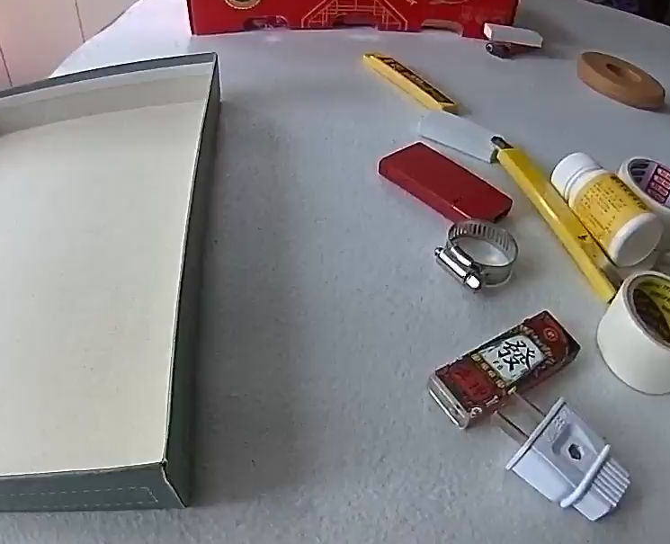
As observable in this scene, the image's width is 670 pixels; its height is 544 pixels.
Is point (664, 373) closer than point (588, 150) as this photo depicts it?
Yes

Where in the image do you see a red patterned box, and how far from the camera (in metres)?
(504,368), 0.205 metres

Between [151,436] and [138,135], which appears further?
[138,135]

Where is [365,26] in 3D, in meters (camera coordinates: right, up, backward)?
(0.027, 0.232, -0.480)

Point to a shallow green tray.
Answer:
(192,300)

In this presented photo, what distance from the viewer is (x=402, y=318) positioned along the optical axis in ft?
0.766

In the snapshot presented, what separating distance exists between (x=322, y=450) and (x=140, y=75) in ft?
0.904

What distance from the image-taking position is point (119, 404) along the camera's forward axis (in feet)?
0.642

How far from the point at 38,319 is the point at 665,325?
0.291 metres

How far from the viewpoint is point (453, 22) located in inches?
18.52

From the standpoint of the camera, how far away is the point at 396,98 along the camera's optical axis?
1.230 ft

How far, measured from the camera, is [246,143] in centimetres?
32.6

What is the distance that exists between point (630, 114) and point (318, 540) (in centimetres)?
41.4

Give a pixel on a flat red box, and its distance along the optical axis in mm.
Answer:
(443,181), 289 mm

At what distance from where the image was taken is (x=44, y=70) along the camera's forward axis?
138.7cm

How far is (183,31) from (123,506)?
444mm

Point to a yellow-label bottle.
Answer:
(607, 208)

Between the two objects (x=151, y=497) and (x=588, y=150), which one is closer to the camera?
(x=151, y=497)

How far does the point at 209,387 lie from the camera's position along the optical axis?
206 mm

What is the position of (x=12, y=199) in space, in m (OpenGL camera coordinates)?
(-0.186, 0.053, -0.285)

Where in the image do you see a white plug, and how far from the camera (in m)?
(569,462), 0.171 m

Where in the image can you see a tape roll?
(655, 336)

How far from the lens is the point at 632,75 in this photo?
1.450 ft
